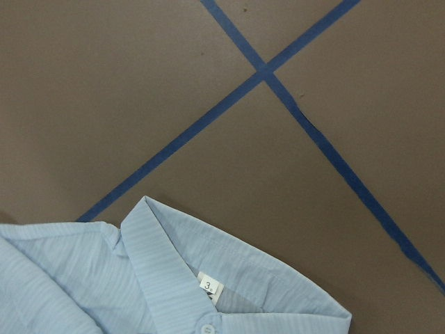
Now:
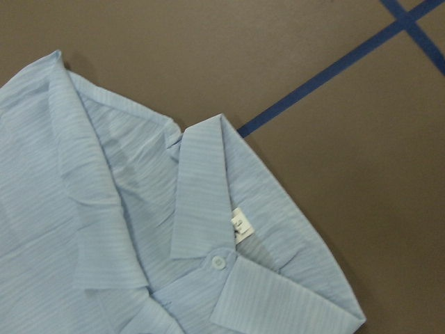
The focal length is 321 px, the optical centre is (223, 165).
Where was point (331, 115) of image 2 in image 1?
[208, 160]
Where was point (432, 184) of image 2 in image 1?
[292, 217]
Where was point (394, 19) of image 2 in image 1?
[255, 70]
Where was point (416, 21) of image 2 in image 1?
[273, 72]
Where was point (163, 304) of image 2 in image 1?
out of view
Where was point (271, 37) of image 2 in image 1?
[153, 90]
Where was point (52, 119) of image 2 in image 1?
out of view
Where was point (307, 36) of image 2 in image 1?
[184, 88]
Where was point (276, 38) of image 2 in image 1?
[158, 91]
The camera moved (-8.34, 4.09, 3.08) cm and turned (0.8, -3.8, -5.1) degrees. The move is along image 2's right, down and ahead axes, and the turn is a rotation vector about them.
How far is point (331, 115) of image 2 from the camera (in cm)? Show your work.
Same point in image 1: (208, 160)
Lens distortion: small
Corrected for the turn = (208, 160) rotated by (-0.8, 3.8, 5.1) degrees = (230, 164)
Parallax in x = 230 - 331 = -101 px
Pixels from centre = 230 - 223 = 7 px
Depth = (focal length · move right - pixels from centre · move ahead) / parallax = (321 · (-8.34) - 7 · 3.08) / (-101) = (-2677.14 - 21.56) / (-101) = -2698.7 / (-101) = 26.7 cm
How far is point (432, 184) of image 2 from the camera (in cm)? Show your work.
Same point in image 1: (292, 217)
Lens distortion: small
Corrected for the turn = (292, 217) rotated by (-0.8, 3.8, 5.1) degrees = (310, 229)
Parallax in x = 310 - 432 = -122 px
Pixels from centre = 310 - 223 = 87 px
Depth = (focal length · move right - pixels from centre · move ahead) / parallax = (321 · (-8.34) - 87 · 3.08) / (-122) = (-2677.14 - 267.96) / (-122) = -2945.1 / (-122) = 24.1 cm
